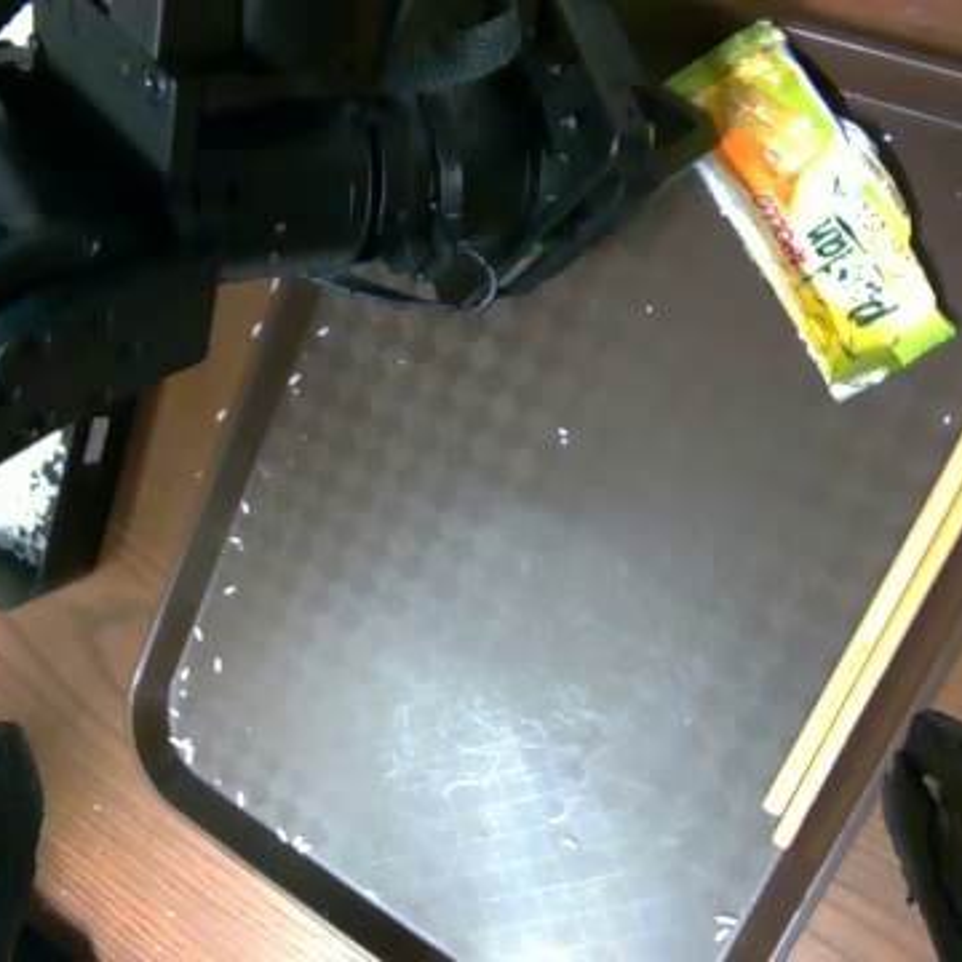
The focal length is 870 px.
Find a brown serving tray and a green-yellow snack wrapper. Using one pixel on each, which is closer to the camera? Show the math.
Brown serving tray: at (554, 522), depth ~ 35.6 cm
Green-yellow snack wrapper: at (792, 172), depth ~ 31.3 cm
Depths: 31.3 < 35.6
Closer to the camera: green-yellow snack wrapper
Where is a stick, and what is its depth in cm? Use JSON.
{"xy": [941, 498], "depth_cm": 30.3}
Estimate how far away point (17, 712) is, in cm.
47.0
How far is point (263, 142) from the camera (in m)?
0.203
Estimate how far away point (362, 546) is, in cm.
38.9
